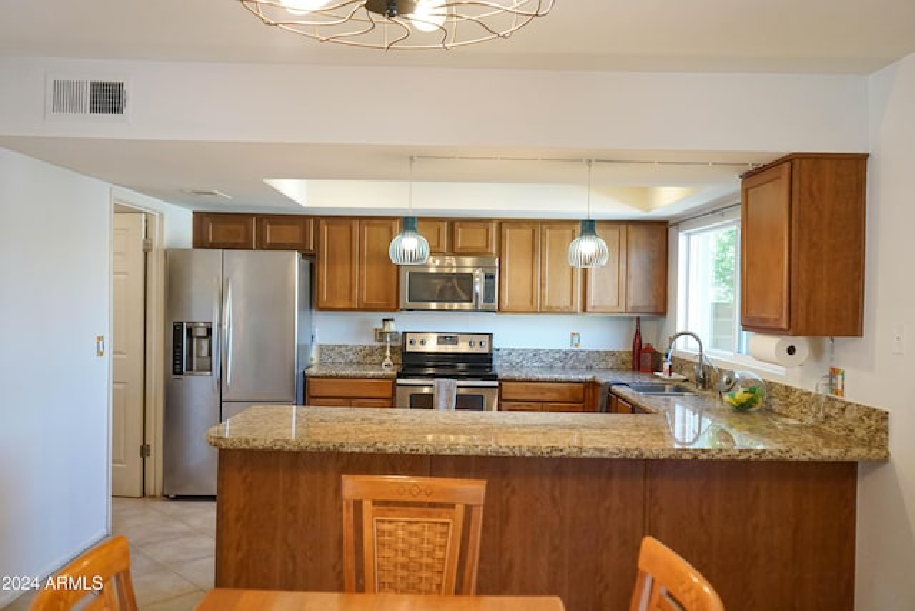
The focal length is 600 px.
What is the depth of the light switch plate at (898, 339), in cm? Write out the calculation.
Edge pixels: (898, 325), (898, 354)
True span ≈ 10.8 cm
Span in pixels = 354 - 325 = 29 px
Distance = focal length · true span / span in pixels = 600 · 10.8 / 29 = 223.4 cm
